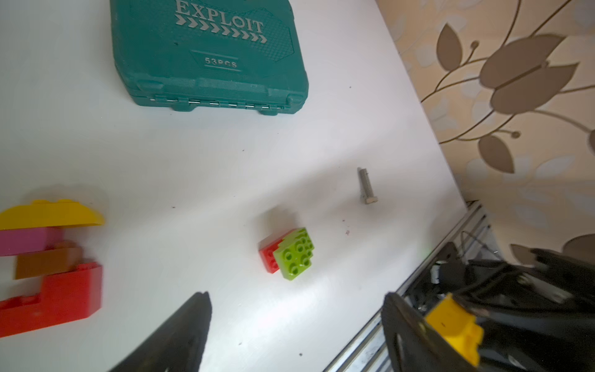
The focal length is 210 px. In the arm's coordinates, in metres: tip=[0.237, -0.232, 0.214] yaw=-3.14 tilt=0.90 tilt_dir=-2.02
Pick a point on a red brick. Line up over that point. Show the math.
Red brick: pixel (269, 256)
Where the gripper would land: (222, 274)
Gap right in the picture ≈ 0.052 m
Gap up in the picture ≈ 0.020 m
Picture right, in the arm's axes = (cos(yaw), sin(yaw)) = (cos(-3.14), sin(-3.14)) = (-1.000, -0.002)
Picture up, in the arm's axes = (-sin(yaw), cos(yaw)) = (0.002, -1.000)
Move = gap right × picture right + gap up × picture up = 0.052 × (-1.000, -0.002) + 0.020 × (0.002, -1.000) = (-0.052, -0.020) m
Goal = tip + move = (0.237, -0.232) + (-0.052, -0.020) = (0.185, -0.252) m
Distance to move = √((-0.052)² + (-0.020)²) = 0.056 m
Lined up before the move (within 0.02 m)? 0.056 ≥ 0.02, so no
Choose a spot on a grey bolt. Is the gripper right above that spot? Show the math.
Grey bolt: pixel (366, 187)
Where the gripper would land: (222, 274)
Gap right in the picture ≈ 0.245 m
Gap up in the picture ≈ 0.137 m
Picture right, in the arm's axes = (cos(yaw), sin(yaw)) = (cos(-3.14), sin(-3.14)) = (-1.000, -0.002)
Picture up, in the arm's axes = (-sin(yaw), cos(yaw)) = (0.002, -1.000)
Move = gap right × picture right + gap up × picture up = 0.245 × (-1.000, -0.002) + 0.137 × (0.002, -1.000) = (-0.245, -0.137) m
Goal = tip + move = (0.237, -0.232) + (-0.245, -0.137) = (-0.008, -0.369) m
Distance to move = √((-0.245)² + (-0.137)²) = 0.281 m
Lined up (within 0.02 m)? 0.281 ≥ 0.02, so no
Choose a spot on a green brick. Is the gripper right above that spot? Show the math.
Green brick: pixel (294, 253)
Where the gripper would land: (222, 274)
Gap right in the picture ≈ 0.068 m
Gap up in the picture ≈ 0.023 m
Picture right, in the arm's axes = (cos(yaw), sin(yaw)) = (cos(-3.14), sin(-3.14)) = (-1.000, -0.002)
Picture up, in the arm's axes = (-sin(yaw), cos(yaw)) = (0.002, -1.000)
Move = gap right × picture right + gap up × picture up = 0.068 × (-1.000, -0.002) + 0.023 × (0.002, -1.000) = (-0.068, -0.023) m
Goal = tip + move = (0.237, -0.232) + (-0.068, -0.023) = (0.169, -0.255) m
Distance to move = √((-0.068)² + (-0.023)²) = 0.072 m
Lined up (within 0.02 m)? 0.072 ≥ 0.02, so no
